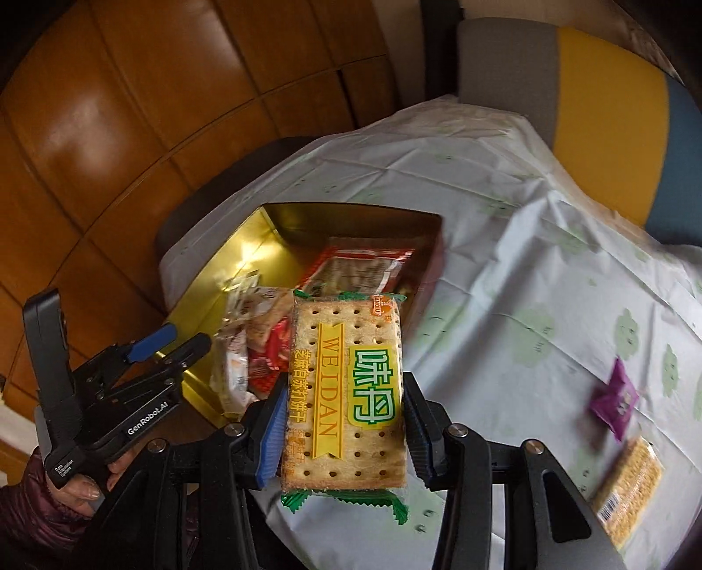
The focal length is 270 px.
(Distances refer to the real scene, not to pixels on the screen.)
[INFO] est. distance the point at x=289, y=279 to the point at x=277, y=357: 0.123 m
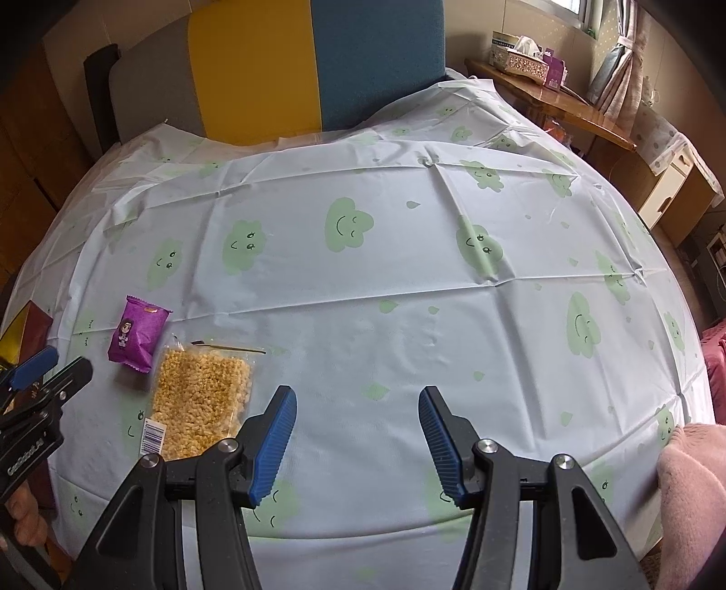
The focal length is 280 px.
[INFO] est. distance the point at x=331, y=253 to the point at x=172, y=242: 0.183 m
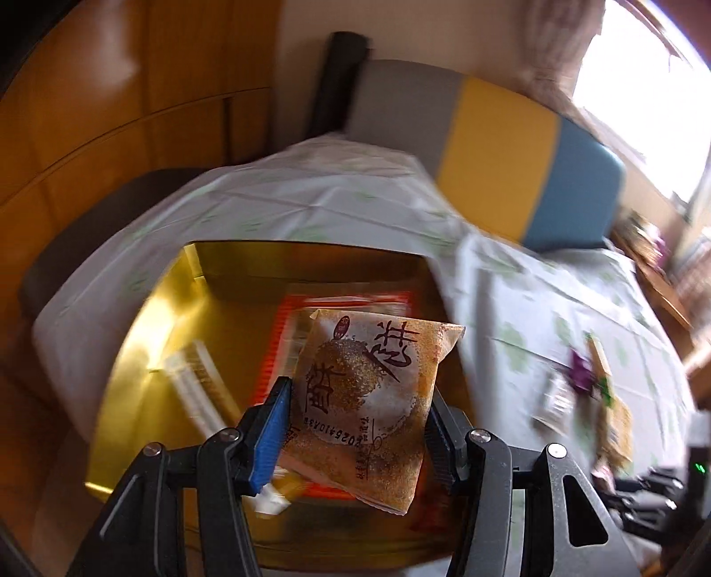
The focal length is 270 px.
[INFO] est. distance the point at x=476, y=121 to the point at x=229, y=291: 0.927 m
